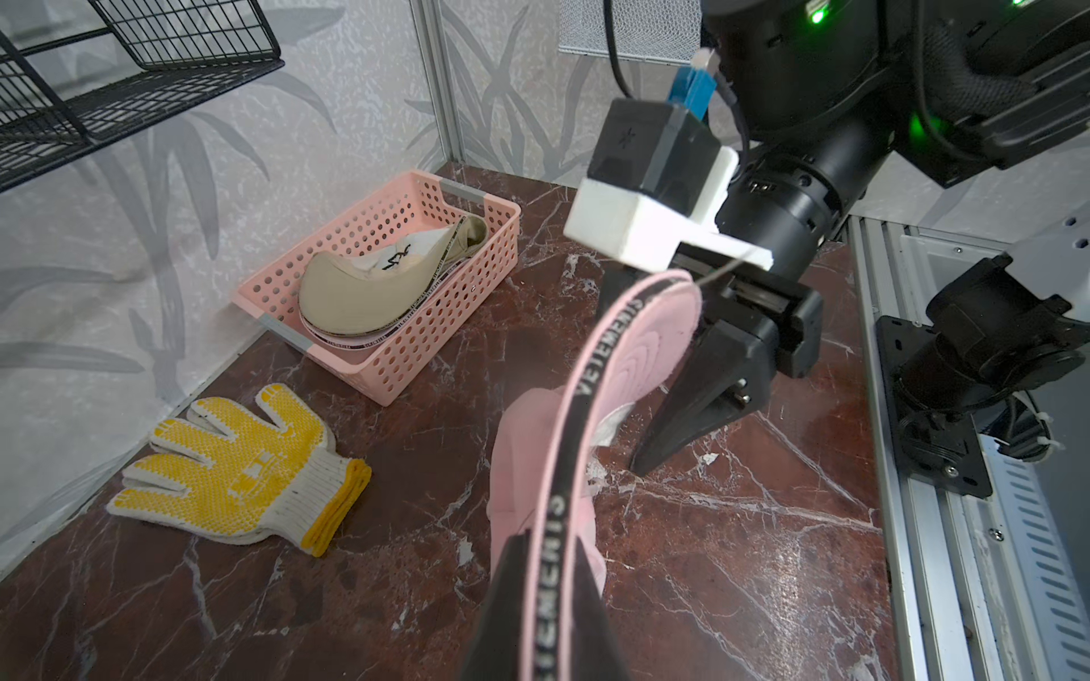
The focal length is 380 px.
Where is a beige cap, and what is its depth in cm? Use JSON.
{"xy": [347, 294], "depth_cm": 41.0}
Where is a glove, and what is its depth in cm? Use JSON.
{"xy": [237, 465], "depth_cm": 37.8}
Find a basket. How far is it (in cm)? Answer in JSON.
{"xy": [413, 354], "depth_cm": 42.6}
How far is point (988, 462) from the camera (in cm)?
36.9
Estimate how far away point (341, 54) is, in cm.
54.7
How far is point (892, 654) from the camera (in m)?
0.288
